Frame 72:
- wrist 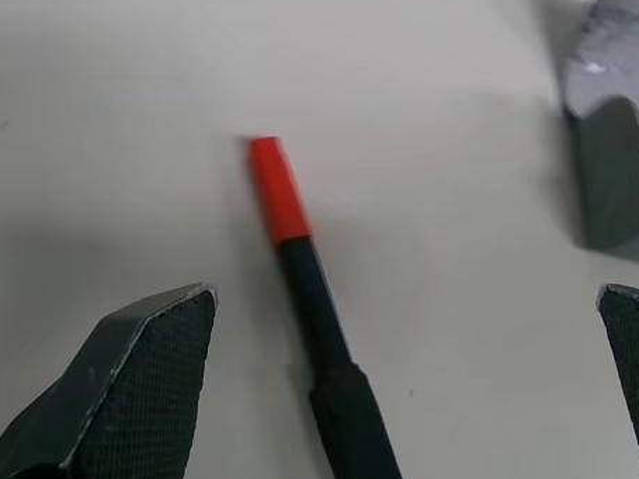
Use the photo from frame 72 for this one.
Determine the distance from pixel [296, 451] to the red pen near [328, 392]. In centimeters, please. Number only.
1.6
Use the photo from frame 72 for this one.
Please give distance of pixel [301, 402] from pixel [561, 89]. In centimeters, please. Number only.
16.9
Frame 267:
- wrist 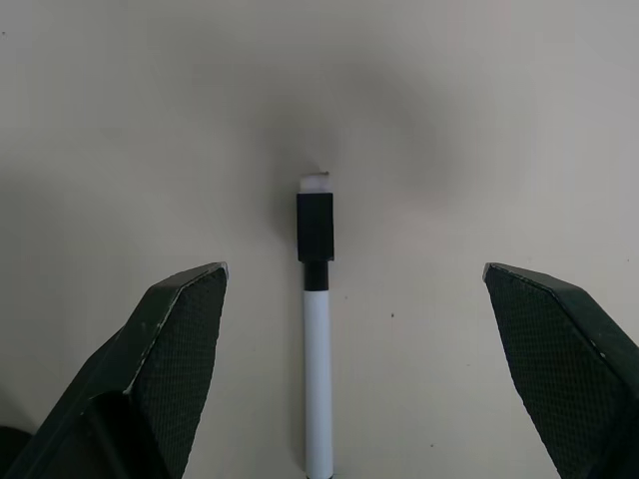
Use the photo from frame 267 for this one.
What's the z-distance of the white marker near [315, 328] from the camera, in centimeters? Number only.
14.0
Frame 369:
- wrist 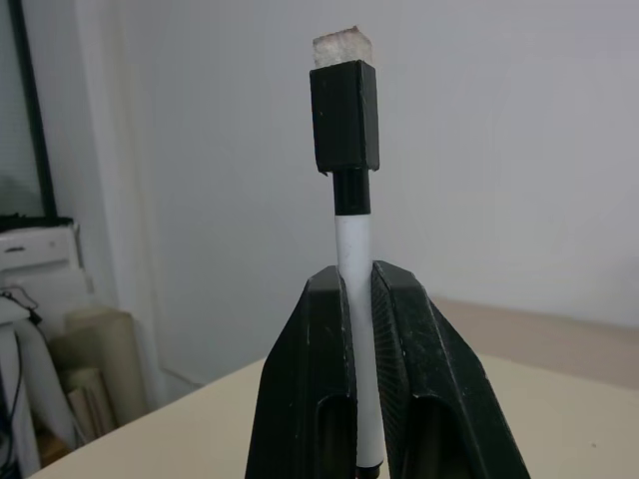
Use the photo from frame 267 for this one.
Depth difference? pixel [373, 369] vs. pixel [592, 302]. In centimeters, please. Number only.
7.0
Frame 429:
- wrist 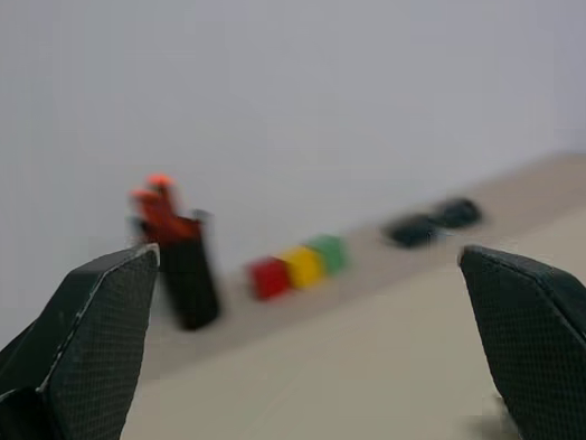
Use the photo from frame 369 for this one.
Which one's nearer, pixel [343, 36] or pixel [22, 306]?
pixel [343, 36]
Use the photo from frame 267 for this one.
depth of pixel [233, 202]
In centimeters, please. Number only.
14.0
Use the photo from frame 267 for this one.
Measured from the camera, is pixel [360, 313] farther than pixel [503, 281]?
yep
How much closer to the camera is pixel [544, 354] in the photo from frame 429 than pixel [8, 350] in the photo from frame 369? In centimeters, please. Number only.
80.9
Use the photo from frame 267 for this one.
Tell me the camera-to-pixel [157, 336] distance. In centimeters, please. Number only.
6.4
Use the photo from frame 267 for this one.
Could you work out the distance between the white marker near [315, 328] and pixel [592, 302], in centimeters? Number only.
8.9
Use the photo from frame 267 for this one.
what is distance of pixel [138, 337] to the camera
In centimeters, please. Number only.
6.4
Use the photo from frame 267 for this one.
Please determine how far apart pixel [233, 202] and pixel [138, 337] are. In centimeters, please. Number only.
8.2
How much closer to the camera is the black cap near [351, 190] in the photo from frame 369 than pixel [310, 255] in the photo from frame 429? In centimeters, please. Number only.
45.6
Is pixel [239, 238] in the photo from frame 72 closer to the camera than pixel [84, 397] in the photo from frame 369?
yep
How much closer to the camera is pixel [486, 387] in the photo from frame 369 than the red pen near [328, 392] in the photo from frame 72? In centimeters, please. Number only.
7.5
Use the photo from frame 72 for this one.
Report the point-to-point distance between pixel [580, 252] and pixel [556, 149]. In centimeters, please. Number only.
4.3
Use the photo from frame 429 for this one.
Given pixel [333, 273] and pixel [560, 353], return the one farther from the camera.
pixel [333, 273]
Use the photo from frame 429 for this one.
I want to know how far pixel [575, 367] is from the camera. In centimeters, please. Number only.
6.7
